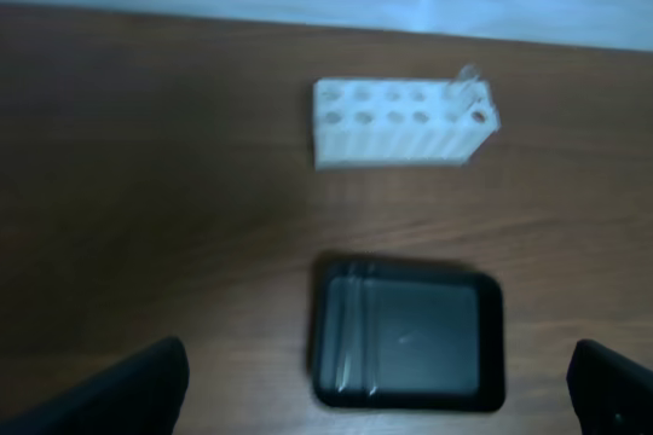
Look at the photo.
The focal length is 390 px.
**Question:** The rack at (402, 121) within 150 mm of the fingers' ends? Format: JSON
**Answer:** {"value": false}

